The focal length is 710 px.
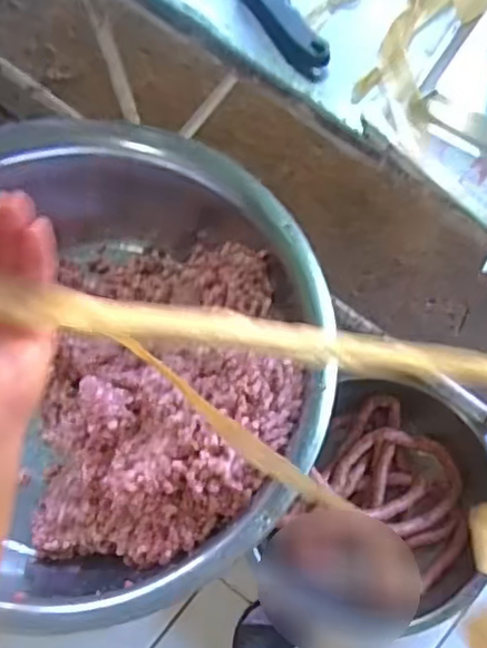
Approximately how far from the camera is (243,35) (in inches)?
32.81

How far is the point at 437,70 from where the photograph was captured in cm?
77.6

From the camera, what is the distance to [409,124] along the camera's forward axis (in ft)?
2.502

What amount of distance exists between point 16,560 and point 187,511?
23.4 cm

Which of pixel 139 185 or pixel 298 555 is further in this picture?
pixel 298 555

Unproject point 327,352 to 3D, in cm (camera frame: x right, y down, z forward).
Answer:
(3.8, 1.5, 32.1)

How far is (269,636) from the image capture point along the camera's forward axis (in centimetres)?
120.5

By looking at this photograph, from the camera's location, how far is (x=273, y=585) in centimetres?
123.0

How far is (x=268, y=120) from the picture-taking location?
1625 millimetres

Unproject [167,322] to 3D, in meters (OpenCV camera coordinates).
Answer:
(-0.036, 0.002, 0.350)

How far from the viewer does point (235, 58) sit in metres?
0.839

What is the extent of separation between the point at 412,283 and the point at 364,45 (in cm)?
72.3

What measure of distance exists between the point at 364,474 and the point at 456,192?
655 mm

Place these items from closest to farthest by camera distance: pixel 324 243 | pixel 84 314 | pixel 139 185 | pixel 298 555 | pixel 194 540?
pixel 84 314 → pixel 194 540 → pixel 139 185 → pixel 298 555 → pixel 324 243

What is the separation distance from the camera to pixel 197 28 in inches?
33.50

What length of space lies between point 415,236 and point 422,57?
0.701 metres

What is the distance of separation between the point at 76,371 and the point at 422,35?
1.821 ft

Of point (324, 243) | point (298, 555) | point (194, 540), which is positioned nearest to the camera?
point (194, 540)

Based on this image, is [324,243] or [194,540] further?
[324,243]

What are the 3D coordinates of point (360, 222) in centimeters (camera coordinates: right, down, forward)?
(24.5, -19.8, 153.8)

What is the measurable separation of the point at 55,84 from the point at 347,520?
1156 mm

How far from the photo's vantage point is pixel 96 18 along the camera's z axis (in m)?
1.050
